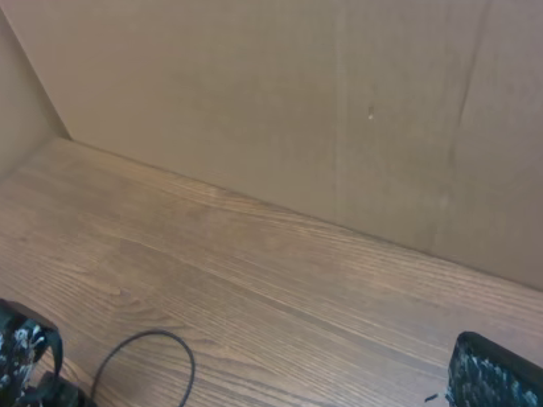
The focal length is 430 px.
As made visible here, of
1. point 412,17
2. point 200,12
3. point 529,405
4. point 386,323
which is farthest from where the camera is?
point 386,323

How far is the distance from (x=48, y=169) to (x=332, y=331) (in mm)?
717

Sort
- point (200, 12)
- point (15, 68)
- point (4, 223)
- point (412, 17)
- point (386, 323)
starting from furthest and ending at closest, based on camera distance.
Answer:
1. point (15, 68)
2. point (4, 223)
3. point (386, 323)
4. point (200, 12)
5. point (412, 17)

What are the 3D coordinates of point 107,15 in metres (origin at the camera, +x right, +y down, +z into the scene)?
(-0.251, -0.289, 0.633)

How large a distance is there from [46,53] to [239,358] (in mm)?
670

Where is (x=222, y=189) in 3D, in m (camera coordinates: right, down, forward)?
(-0.093, -0.027, 0.804)

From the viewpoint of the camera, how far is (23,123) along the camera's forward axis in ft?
3.10

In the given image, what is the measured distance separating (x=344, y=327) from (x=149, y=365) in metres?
0.27

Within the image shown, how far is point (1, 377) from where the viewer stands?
0.259ft

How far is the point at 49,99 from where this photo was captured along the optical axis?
912mm

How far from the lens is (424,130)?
506mm

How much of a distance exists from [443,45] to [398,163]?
0.549ft

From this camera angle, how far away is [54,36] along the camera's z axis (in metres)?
0.74

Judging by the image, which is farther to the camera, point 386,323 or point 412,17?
point 386,323

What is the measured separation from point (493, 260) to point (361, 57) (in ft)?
1.09

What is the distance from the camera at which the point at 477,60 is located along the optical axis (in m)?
0.42

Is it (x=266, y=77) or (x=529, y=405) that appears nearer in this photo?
(x=529, y=405)

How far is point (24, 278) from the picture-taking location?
71.9 cm

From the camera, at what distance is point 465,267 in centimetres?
62.6

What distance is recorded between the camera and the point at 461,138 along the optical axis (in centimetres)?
49.1

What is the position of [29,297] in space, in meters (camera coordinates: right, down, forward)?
(-0.403, 0.157, 0.688)

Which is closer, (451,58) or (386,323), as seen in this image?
(451,58)

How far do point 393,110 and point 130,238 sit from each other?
49.2 centimetres
